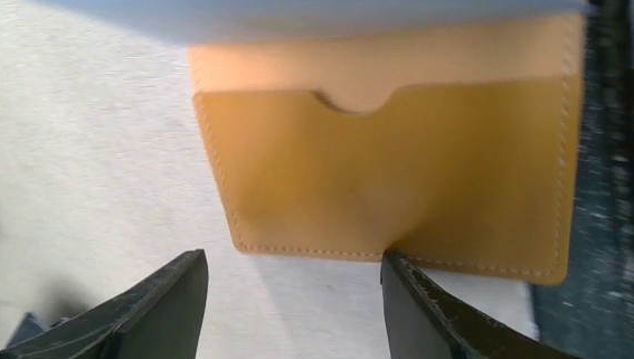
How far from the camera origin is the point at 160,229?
0.603 ft

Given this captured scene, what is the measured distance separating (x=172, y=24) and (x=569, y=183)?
0.384ft

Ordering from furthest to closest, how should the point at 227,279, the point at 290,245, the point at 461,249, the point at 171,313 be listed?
the point at 227,279 > the point at 290,245 > the point at 461,249 > the point at 171,313

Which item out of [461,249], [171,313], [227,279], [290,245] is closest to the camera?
[171,313]

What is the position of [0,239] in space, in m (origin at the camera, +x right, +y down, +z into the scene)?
(-0.151, 0.029, 0.227)

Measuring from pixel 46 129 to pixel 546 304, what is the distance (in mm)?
185

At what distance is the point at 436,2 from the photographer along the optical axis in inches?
4.46

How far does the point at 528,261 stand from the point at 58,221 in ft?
0.605

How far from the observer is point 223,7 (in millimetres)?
128

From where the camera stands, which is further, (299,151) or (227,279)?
(227,279)

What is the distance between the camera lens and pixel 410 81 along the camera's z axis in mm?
124

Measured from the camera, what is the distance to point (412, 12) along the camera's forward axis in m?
0.116

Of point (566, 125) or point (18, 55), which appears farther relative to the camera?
point (18, 55)

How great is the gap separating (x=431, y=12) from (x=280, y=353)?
13.9cm

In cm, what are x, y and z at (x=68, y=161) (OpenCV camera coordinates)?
(-9.7, -0.7, 18.6)

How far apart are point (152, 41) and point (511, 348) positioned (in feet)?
0.427

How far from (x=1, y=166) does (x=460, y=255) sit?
18.9cm

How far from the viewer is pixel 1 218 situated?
220mm

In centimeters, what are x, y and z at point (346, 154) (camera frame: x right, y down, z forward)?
(0.8, -0.7, 13.9)

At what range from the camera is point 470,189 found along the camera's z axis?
5.16 inches

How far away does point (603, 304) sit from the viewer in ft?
0.435

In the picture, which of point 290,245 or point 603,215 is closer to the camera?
point 603,215

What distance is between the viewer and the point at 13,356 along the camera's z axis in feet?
0.237
